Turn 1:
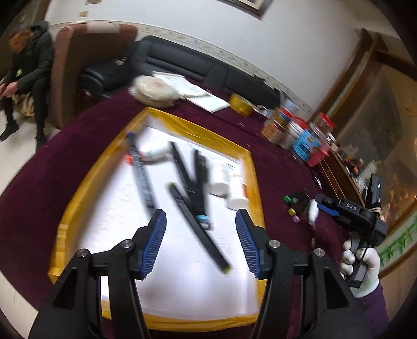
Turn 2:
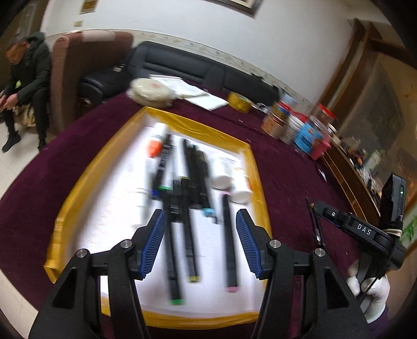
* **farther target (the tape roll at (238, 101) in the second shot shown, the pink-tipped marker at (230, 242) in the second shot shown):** The tape roll
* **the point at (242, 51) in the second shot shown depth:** 1316 mm
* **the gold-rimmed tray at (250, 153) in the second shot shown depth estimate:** 308 mm
